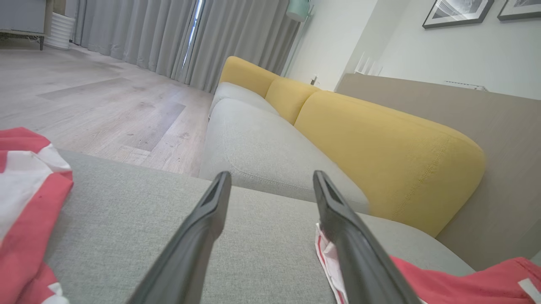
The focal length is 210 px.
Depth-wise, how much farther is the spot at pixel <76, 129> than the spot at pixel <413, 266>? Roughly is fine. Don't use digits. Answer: sixty-seven centimetres
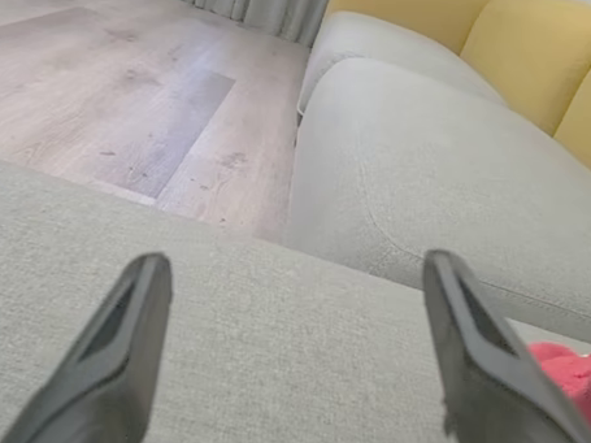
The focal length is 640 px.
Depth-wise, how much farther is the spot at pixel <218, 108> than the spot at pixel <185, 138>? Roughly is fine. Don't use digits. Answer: thirty-four centimetres
